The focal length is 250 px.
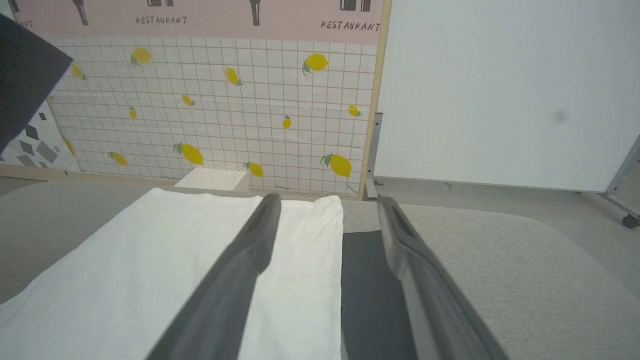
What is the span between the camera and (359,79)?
2.594 ft

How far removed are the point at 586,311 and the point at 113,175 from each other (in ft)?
4.85

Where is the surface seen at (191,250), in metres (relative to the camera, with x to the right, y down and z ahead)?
(-0.167, 0.091, 0.317)

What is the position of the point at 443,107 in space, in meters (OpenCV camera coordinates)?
(0.484, -0.285, 0.961)

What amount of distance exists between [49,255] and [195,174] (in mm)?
705

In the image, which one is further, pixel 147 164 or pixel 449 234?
pixel 147 164

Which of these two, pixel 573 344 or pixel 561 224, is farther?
pixel 561 224

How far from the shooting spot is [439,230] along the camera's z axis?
0.38m

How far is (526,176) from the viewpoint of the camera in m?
1.06

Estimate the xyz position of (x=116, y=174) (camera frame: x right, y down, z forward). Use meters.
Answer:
(-0.913, -0.027, 1.075)

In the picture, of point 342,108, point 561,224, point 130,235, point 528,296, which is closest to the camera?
point 528,296

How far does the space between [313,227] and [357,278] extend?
10.6cm

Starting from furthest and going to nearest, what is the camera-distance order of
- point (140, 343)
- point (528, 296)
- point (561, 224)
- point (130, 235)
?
1. point (561, 224)
2. point (130, 235)
3. point (528, 296)
4. point (140, 343)

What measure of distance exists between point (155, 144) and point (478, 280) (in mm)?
1133

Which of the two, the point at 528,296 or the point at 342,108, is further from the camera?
the point at 342,108

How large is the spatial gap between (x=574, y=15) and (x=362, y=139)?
82.1 cm

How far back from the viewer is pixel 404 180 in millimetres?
1170

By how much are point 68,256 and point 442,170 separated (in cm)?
118.2

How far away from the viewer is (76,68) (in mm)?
839

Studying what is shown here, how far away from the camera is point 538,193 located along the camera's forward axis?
1180mm

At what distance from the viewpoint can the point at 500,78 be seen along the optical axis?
0.89 meters

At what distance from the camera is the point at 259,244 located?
80mm

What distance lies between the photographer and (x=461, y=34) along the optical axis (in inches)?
32.87
